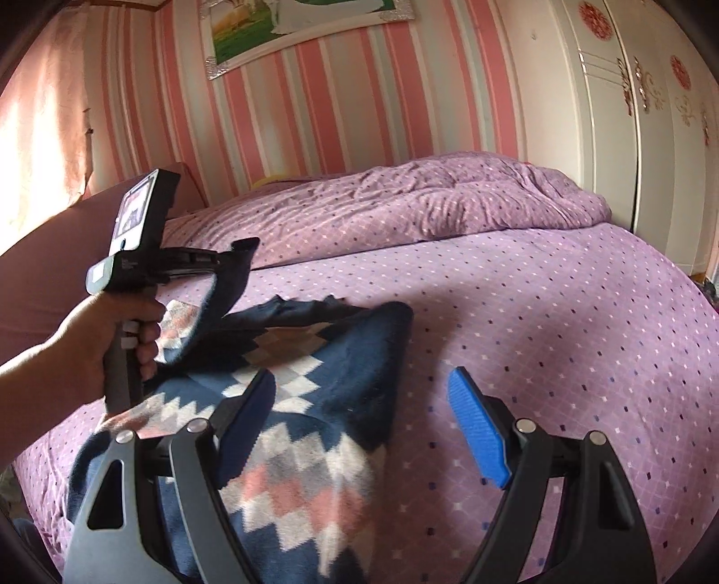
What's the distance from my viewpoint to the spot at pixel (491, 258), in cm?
56.5 cm
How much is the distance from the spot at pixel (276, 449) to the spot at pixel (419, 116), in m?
1.628 m
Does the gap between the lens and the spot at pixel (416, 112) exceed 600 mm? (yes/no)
Yes
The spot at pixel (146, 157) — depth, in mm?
1281 mm
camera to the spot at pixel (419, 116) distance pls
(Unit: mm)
1303 mm
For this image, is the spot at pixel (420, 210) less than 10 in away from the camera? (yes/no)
No
